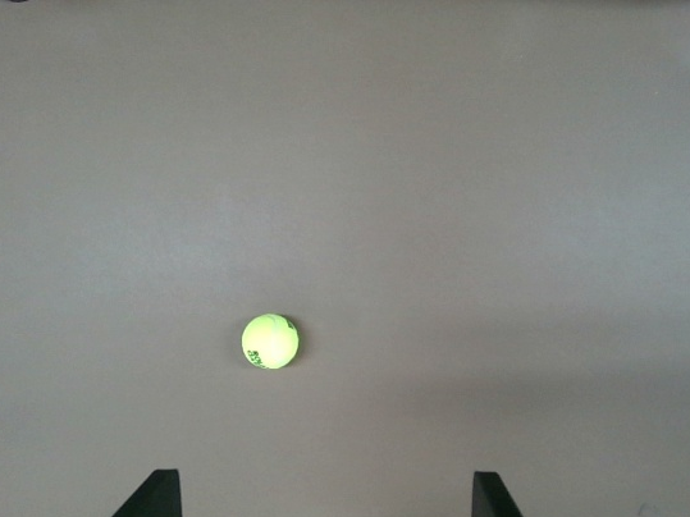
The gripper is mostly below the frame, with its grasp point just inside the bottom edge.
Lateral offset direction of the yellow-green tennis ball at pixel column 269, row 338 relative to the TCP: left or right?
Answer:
left
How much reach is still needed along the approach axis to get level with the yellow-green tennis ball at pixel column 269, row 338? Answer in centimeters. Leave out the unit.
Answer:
42.8
